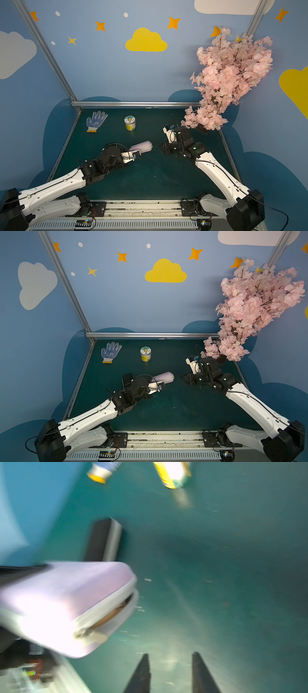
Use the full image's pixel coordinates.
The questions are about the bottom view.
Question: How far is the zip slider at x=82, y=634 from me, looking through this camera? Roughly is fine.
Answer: It's roughly 10 cm from the lens.

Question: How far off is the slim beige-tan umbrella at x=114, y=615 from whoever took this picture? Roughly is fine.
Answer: I'd say 12 cm.

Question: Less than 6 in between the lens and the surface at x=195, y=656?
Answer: yes

